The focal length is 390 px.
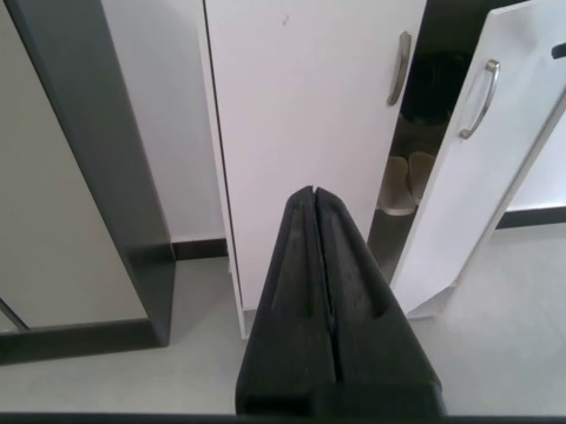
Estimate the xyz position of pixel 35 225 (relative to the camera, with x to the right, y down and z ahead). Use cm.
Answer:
(-36.8, 2.0, 58.1)

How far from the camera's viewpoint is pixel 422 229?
0.593 meters

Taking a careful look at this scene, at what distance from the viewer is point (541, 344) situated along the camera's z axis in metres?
0.934

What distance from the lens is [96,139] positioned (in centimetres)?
55.9

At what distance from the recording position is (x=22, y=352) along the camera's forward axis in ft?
2.868

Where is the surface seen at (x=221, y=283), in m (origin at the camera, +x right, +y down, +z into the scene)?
(-0.166, 0.191, 1.046)

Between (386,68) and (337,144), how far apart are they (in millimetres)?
117

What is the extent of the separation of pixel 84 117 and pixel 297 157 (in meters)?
0.290

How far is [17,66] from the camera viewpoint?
1.358ft

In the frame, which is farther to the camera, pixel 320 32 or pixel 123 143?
pixel 123 143

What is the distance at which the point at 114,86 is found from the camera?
0.658 meters

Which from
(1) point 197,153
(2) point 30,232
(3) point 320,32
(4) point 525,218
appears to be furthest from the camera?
(4) point 525,218

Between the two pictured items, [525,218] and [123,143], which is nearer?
[123,143]

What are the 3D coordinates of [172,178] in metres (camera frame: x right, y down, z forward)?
(-0.255, -0.077, 0.906)

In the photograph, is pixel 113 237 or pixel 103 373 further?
pixel 103 373

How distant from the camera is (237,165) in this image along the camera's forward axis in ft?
1.771

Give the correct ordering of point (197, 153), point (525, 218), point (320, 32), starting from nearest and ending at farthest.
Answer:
1. point (320, 32)
2. point (197, 153)
3. point (525, 218)

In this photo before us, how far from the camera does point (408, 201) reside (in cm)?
75.3

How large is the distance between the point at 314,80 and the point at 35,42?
301 millimetres

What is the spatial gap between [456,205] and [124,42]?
61.7 centimetres

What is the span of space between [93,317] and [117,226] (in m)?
0.269

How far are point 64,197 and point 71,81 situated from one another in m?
0.158

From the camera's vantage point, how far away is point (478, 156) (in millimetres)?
540
